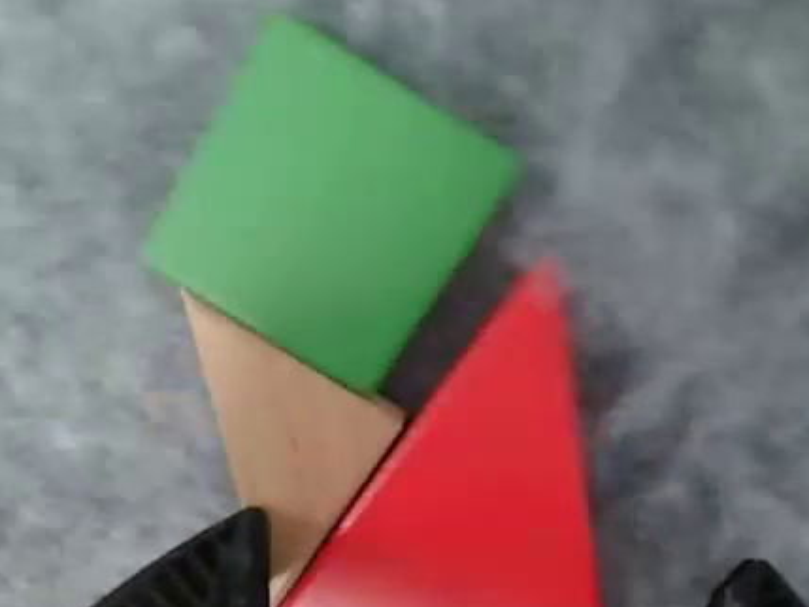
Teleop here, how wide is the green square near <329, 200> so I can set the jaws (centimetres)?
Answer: 3.5 cm
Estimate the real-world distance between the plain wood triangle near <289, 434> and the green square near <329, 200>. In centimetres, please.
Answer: 3.2 cm
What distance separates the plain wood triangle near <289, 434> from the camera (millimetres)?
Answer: 118 mm
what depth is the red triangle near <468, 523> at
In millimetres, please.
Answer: 111 mm
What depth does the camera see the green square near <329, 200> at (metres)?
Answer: 0.106 m
